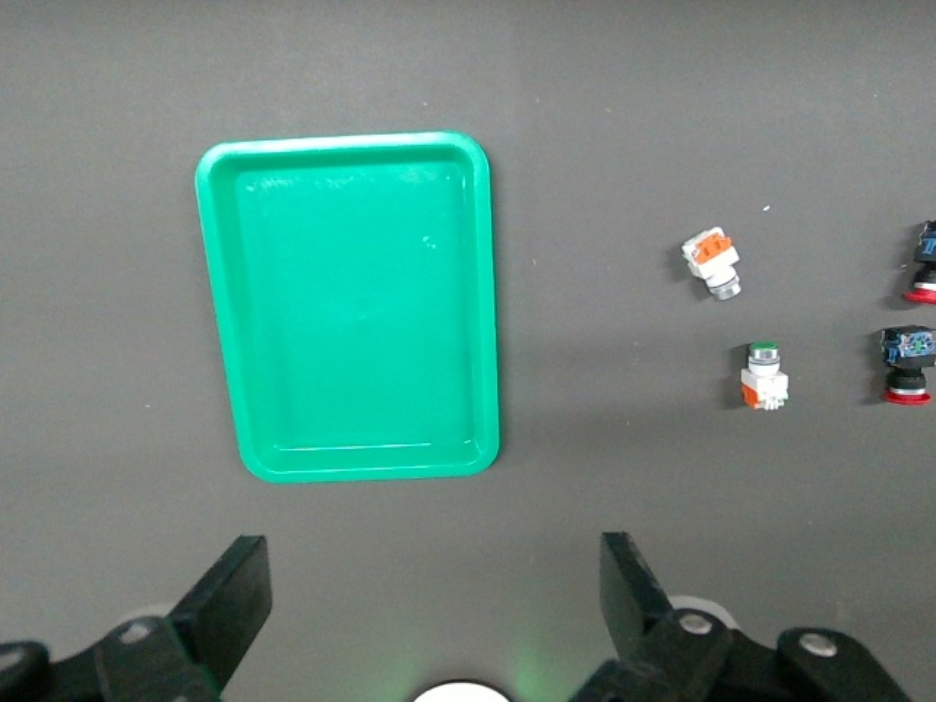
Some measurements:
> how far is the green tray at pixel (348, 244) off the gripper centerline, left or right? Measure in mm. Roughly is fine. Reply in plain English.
Taken left-right from the claw, the green tray at pixel (348, 244) is located 109mm left.
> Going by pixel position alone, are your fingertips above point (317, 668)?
Yes.
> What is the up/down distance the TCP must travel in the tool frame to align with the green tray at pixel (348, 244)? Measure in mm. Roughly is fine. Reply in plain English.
Relative to where the jaws point in the wrist view, the green tray at pixel (348, 244) is 136mm up.
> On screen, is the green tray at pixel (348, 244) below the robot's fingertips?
No.
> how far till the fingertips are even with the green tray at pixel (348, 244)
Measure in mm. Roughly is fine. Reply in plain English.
In the gripper's forward direction, the gap from the tips to the green tray at pixel (348, 244) measures 394mm.
